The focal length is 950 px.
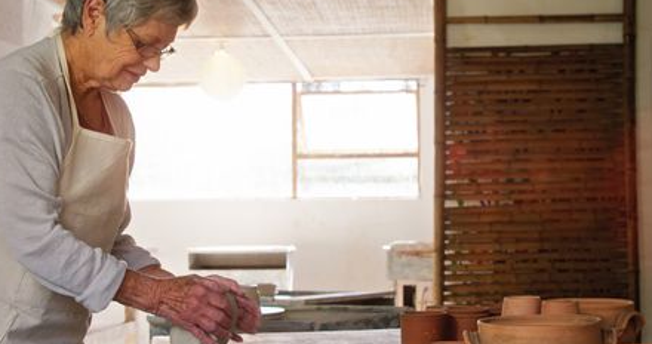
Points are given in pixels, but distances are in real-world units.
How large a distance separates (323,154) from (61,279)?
7.35m

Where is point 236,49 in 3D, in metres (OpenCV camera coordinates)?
(-0.67, -0.91, 7.12)

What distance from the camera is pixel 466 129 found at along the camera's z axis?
5.29 m

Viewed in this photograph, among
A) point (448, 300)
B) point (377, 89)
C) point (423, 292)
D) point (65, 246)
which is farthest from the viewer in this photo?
point (377, 89)

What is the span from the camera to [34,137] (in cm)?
193

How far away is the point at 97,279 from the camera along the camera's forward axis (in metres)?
1.89

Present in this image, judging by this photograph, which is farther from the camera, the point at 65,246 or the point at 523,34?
the point at 523,34

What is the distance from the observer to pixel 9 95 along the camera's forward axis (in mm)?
1931

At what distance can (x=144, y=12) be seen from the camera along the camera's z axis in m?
2.10

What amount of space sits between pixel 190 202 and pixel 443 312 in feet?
24.0

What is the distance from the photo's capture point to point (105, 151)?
2.15 metres

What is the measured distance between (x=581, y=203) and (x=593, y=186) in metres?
0.12

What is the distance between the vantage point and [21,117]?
192cm

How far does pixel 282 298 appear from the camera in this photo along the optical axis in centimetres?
412

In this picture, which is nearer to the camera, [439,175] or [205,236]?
[439,175]

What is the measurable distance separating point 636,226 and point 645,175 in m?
0.31

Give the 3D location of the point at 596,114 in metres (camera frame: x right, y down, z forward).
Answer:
(1.51, -0.32, 5.22)

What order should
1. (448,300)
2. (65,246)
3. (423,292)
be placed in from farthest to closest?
(423,292) > (448,300) > (65,246)

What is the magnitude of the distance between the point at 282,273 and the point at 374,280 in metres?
1.81

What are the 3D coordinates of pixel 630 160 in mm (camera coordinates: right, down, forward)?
(1691, -61, 5174)

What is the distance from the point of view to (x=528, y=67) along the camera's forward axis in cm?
529

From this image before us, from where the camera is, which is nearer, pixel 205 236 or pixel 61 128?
pixel 61 128

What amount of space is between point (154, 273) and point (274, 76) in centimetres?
624
